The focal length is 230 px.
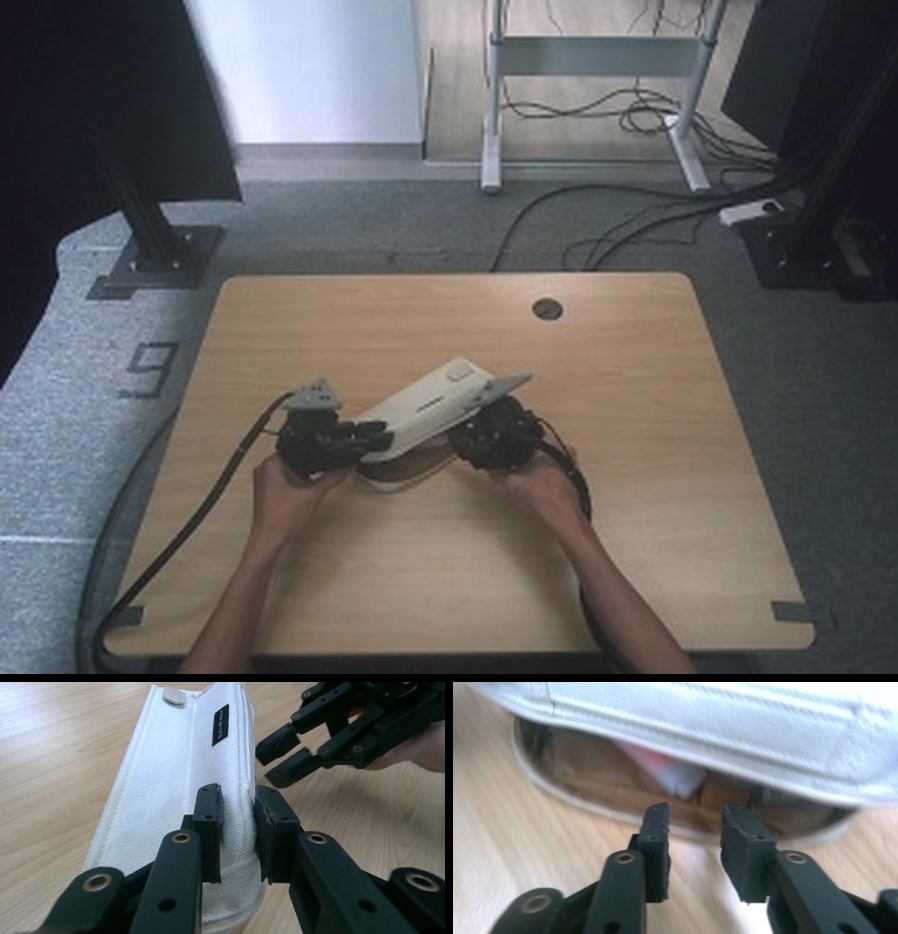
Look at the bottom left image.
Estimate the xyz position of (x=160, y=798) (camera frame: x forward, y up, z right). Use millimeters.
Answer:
(184, 8, -51)

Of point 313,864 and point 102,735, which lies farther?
point 102,735

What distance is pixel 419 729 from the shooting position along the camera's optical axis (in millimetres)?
152

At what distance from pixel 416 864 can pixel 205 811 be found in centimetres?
23.9

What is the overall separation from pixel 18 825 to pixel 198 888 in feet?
0.54

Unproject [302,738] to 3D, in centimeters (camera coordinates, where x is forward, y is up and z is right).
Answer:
(30.3, 9.2, 10.7)

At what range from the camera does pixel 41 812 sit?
0.16 meters

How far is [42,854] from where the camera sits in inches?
5.75

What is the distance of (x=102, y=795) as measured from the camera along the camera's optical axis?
0.597 ft

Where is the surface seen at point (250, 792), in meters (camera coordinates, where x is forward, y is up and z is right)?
(0.119, 0.009, 0.014)

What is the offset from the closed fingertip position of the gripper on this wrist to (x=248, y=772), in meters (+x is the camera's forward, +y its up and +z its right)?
(0.019, 0.022, 0.005)

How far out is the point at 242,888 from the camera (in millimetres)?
103

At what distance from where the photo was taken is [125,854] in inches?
6.00

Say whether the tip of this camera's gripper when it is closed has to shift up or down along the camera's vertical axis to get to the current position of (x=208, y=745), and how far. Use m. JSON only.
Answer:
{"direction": "up", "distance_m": 0.053}

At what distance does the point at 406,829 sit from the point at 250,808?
0.23m

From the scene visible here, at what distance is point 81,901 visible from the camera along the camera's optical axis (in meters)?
0.05

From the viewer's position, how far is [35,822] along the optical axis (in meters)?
0.16

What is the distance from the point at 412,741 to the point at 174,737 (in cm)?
19.9

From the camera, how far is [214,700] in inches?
8.58

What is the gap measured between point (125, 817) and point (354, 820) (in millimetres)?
218

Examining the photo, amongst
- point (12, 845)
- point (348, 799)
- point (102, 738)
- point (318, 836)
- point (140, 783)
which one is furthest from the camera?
point (348, 799)

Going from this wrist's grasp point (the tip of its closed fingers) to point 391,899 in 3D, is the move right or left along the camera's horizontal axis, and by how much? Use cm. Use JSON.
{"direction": "right", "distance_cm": 3.4}

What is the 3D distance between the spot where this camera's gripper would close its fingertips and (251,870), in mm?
28

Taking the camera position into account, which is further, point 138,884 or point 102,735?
point 102,735

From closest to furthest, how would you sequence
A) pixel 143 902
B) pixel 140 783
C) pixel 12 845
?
pixel 143 902 < pixel 12 845 < pixel 140 783

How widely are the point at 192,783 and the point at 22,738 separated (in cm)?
15.4
